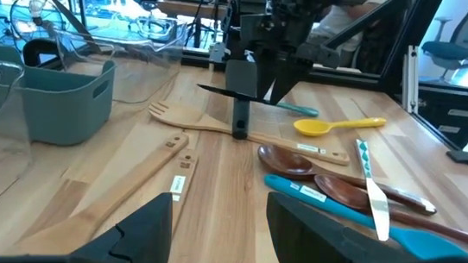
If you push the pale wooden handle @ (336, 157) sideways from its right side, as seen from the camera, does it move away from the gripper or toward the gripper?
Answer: toward the gripper
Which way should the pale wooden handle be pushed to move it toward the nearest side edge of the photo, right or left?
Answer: right
